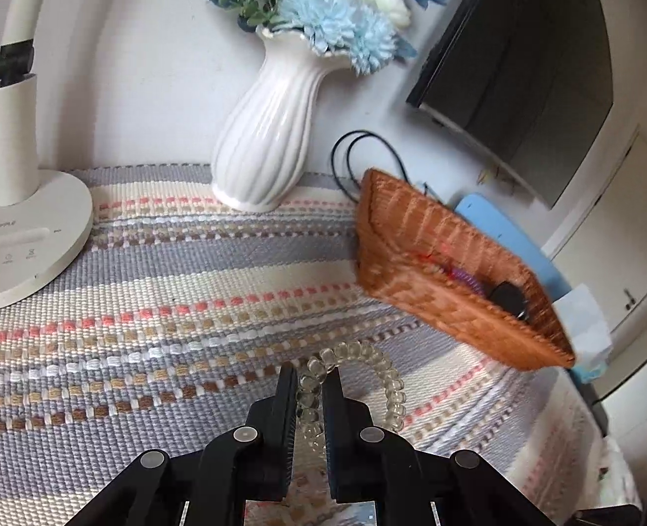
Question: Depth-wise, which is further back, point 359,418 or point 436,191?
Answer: Depth comparison of point 359,418 and point 436,191: the farther is point 436,191.

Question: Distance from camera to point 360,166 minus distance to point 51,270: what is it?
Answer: The distance from the camera to point 360,166 exceeds that to point 51,270 by 33.4 centimeters.

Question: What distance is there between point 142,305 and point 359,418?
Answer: Point 142,305 and point 359,418 are 15.2 centimeters apart.

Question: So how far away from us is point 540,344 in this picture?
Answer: The range from the camera to point 540,344 is 22.6 centimeters.

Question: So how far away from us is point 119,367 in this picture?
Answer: The depth at point 119,367 is 13.3 centimeters.

